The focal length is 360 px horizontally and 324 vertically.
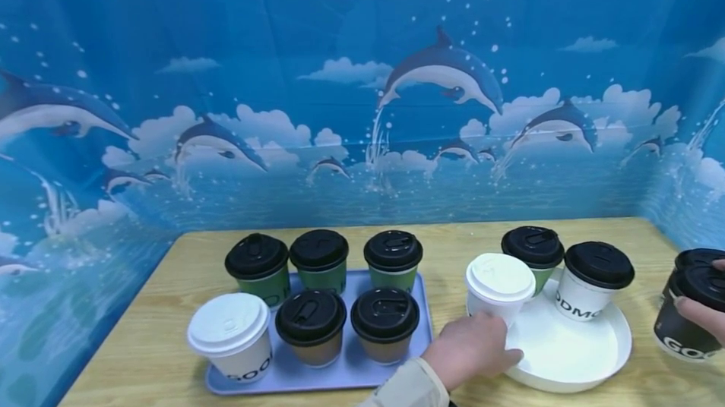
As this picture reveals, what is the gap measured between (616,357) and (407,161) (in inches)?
17.66

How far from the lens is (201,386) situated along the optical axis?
0.501 m

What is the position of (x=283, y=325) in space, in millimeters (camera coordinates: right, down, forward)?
(-96, 166, 455)

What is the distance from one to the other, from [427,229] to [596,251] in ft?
1.118

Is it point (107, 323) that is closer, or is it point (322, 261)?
point (322, 261)

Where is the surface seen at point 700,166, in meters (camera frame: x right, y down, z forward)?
(0.574, -0.069, 0.562)

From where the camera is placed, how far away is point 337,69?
53.3 cm

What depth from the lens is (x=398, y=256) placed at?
51.8cm

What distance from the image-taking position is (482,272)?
463mm

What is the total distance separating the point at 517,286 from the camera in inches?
17.51

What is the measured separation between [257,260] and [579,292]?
459 mm

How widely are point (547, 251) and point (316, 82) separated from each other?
0.435 metres

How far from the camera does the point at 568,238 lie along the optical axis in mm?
682

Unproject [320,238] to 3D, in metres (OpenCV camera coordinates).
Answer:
(-0.063, 0.058, 0.555)

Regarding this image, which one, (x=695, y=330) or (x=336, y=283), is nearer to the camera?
(x=695, y=330)

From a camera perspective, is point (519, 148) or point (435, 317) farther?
point (519, 148)

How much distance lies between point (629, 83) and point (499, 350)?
1.657 feet

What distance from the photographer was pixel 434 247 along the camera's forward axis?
0.700 m

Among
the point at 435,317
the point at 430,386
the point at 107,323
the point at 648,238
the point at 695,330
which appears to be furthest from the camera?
the point at 648,238

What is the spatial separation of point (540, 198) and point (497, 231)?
0.376 ft

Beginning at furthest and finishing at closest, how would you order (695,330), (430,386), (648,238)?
(648,238), (695,330), (430,386)

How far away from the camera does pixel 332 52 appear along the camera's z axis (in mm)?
518

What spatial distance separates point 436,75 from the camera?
536mm
